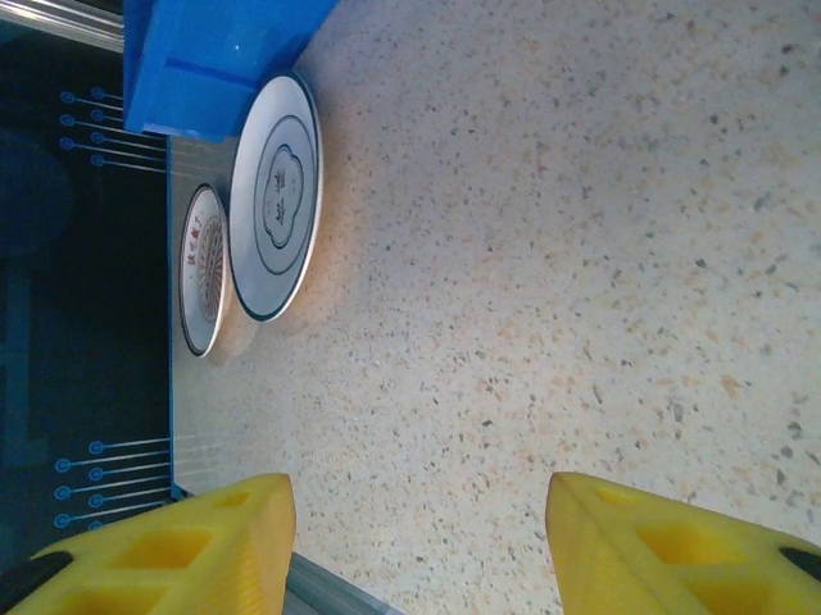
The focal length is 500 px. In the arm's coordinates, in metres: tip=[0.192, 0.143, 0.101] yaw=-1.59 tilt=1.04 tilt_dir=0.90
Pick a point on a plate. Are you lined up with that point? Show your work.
Plate: pixel (277, 163)
Where the gripper would land, going straight down: (671, 443)
Offset right in the picture: about -0.285 m
Offset up in the picture: about 0.176 m
Picture right, in the arm's axes = (cos(yaw), sin(yaw)) = (cos(-1.59), sin(-1.59)) = (-0.019, -1.000)
Picture up, in the arm's axes = (-sin(yaw), cos(yaw)) = (1.000, -0.019)
Move = offset right * picture right + offset up * picture up = -0.285 * (-0.019, -1.000) + 0.176 * (1.000, -0.019) = (0.181, 0.282) m
Target = tip + move = (0.192, 0.143) + (0.181, 0.282) = (0.373, 0.425) m
Distance to move = sqrt(0.181^2 + 0.282^2) = 0.335 m
Lined up (within 0.02 m)? 0.335 >= 0.02, so no
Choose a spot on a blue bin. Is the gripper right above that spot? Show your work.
Blue bin: pixel (200, 57)
Where the gripper would land, going straight down: (671, 443)
Offset right in the picture: about -0.281 m
Offset up in the picture: about 0.240 m
Picture right, in the arm's axes = (cos(yaw), sin(yaw)) = (cos(-1.59), sin(-1.59)) = (-0.019, -1.000)
Picture up, in the arm's axes = (-sin(yaw), cos(yaw)) = (1.000, -0.019)
Move = offset right * picture right + offset up * picture up = -0.281 * (-0.019, -1.000) + 0.240 * (1.000, -0.019) = (0.245, 0.276) m
Target = tip + move = (0.192, 0.143) + (0.245, 0.276) = (0.437, 0.419) m
Distance to move = sqrt(0.245^2 + 0.276^2) = 0.369 m
Lined up (within 0.02 m)? 0.369 >= 0.02, so no
